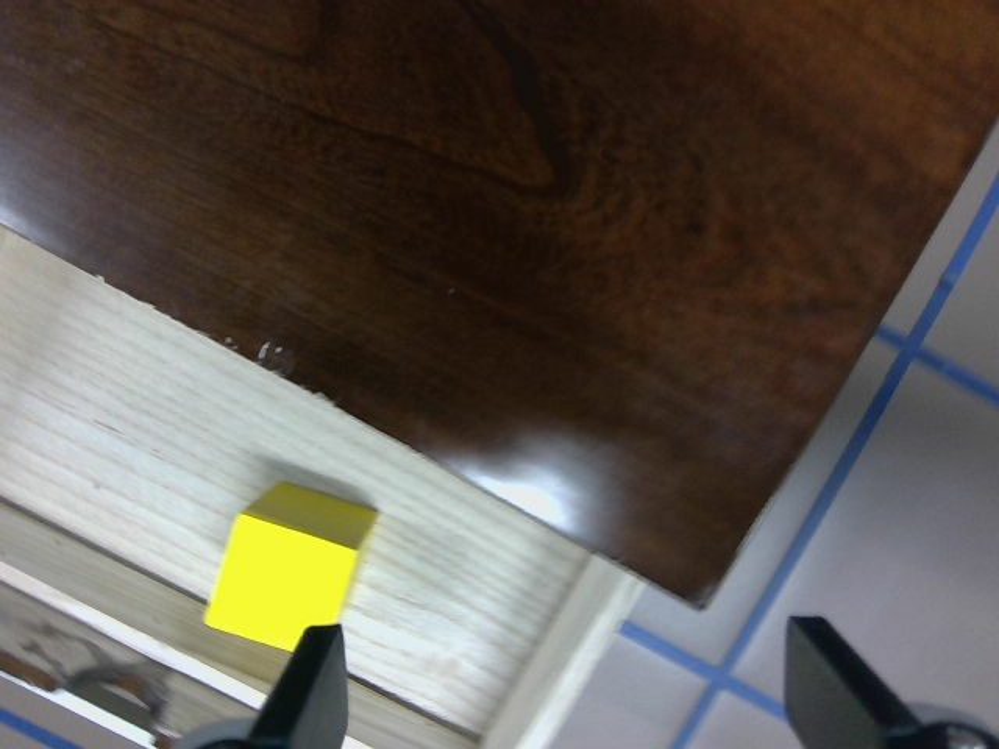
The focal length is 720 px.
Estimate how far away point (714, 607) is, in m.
0.470
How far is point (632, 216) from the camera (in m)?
0.239
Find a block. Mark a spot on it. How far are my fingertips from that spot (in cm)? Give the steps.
Where the fingertips would meet: pixel (559, 636), depth ≈ 16.0 cm
Block: pixel (297, 542), depth ≈ 29.1 cm
Forward = object depth − fingertip depth = 29.1 − 16.0 = 13.1 cm
Right of the fingertips ≈ -9.5 cm
Down from the fingertips ≈ 0.9 cm
Total distance = √(forward² + right² + down²) = √(13.1² + (-9.5)² + 0.9²) = 16.2 cm
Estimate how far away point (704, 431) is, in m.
0.245
